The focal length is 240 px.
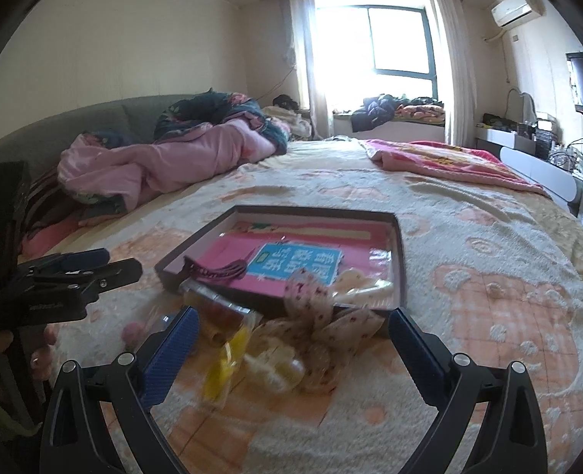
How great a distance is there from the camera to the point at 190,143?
0.827 m

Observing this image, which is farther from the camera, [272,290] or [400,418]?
[272,290]

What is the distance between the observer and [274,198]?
1.943ft

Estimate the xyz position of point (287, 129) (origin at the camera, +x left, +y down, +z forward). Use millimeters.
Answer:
(26, -685, 1395)

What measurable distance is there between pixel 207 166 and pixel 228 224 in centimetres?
53.3

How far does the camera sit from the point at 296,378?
0.148 meters

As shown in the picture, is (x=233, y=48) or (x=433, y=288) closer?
(x=433, y=288)

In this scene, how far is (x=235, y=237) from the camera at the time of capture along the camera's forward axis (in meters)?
0.411

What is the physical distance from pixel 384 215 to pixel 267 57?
121.22 inches

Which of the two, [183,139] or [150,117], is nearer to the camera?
[183,139]

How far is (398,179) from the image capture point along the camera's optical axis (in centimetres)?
63.2

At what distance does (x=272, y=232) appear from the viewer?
1.358 ft

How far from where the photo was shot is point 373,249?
33.8 centimetres

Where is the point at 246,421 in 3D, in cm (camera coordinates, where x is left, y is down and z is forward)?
(3.3, 13.3, 12.9)

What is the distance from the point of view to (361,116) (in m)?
2.449

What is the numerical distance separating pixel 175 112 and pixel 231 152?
1.859ft

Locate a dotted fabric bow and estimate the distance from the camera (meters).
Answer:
(319, 302), 0.184 meters

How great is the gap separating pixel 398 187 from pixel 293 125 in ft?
6.120
